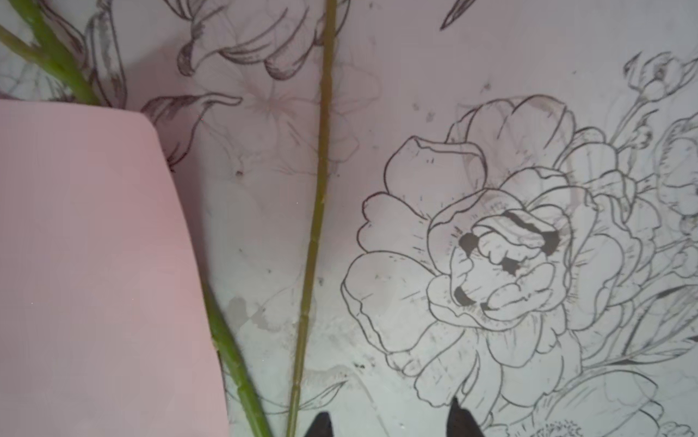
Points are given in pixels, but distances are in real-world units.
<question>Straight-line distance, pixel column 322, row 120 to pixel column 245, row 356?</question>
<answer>about 8.5 centimetres</answer>
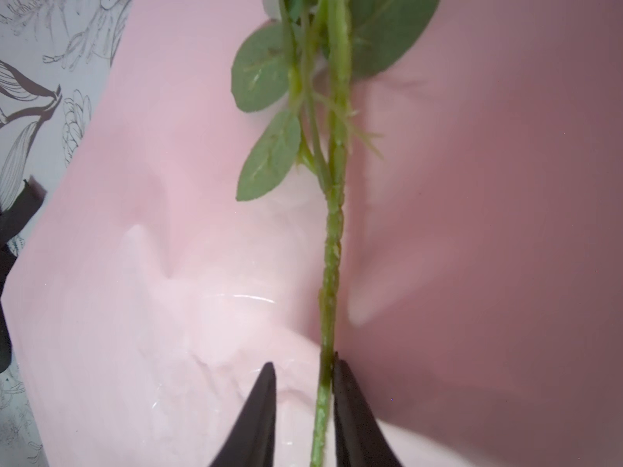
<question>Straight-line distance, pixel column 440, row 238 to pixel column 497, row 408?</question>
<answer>about 5.0 centimetres</answer>
